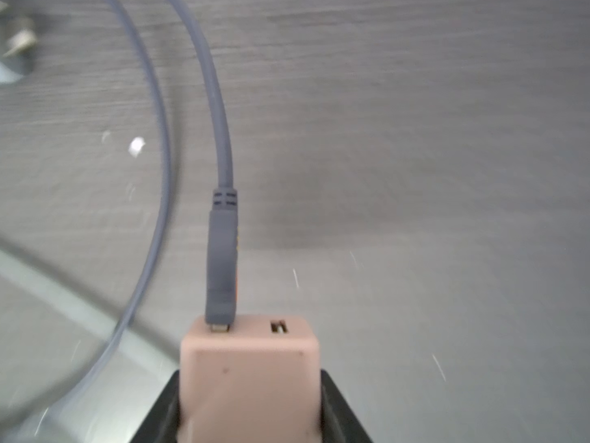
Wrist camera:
Q1. Estimate how far from the lens point [178, 437] is. (in centimeters) A rough figure will do. Leave out the unit.
A1. 6

Q2. What margin of depth does point [561, 346] have over point [2, 345] (centimeters)? A rough figure will do. Leave out the unit.
A2. 4

Q3. Range to point [529, 403] (centimeters)? A rough figure will do. Leave out the unit.
A3. 18

Q4. What's the depth to point [372, 281] (centimeters)? A rough figure will do. Leave out the unit.
A4. 17

Q5. Depth to point [168, 236], please. (in centimeters) A rough figure will do. Leave out the unit.
A5. 16

Q6. please estimate depth for point [239, 4]
(in centimeters) A rough figure will do. Leave out the unit.
A6. 17

Q7. If I drew a straight line from point [239, 4] to point [2, 345], how long would it be (centimeters)? A rough figure will do. Leave out the unit.
A7. 25

